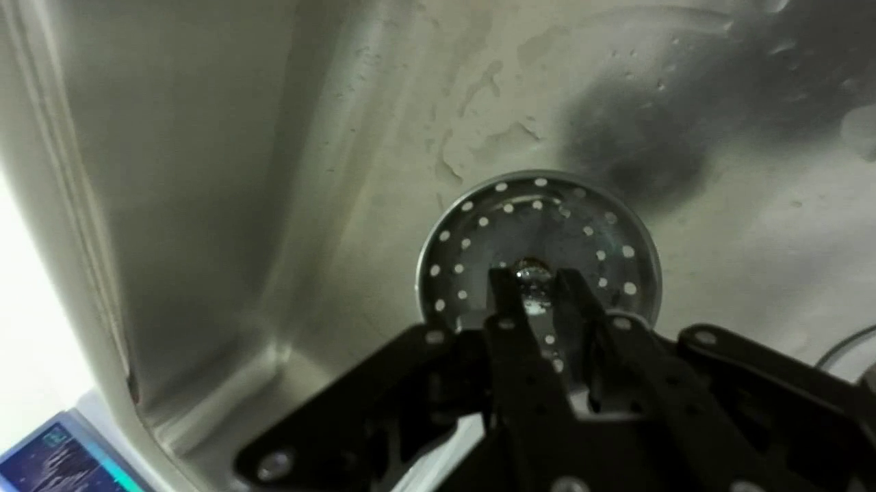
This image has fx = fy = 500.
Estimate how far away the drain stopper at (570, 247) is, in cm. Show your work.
Actual size: about 7.9 cm
Edge pixels: (421, 253), (653, 244)
Size in pixels = sqrt((653 - 421)^2 + (253 - 244)^2) = 232 px
Depth = focal length * actual size / size in pixels = 500 * 7.9 / 232 = 17.0 cm
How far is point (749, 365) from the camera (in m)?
0.109
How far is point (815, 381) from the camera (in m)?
0.104
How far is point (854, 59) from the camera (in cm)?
13.7
